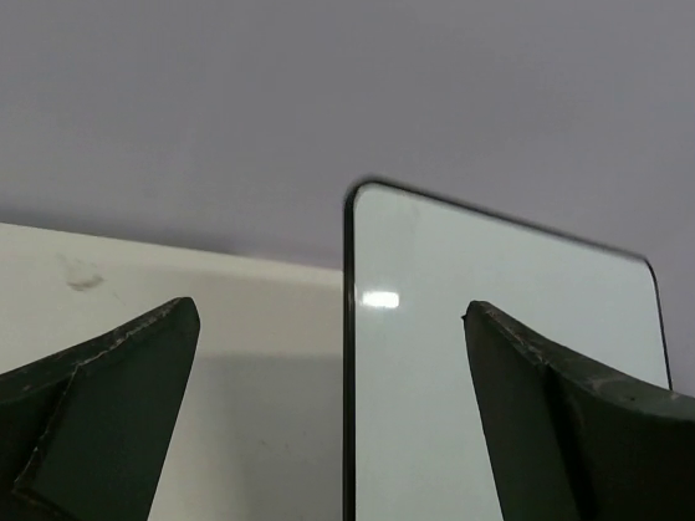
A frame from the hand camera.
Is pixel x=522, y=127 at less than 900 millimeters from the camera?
yes

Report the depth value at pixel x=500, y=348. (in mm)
115 millimeters

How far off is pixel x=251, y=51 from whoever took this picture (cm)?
35.6 centimeters

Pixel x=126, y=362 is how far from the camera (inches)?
4.1 inches

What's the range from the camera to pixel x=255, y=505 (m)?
0.313 meters

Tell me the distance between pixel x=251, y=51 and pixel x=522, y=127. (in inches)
12.3 inches

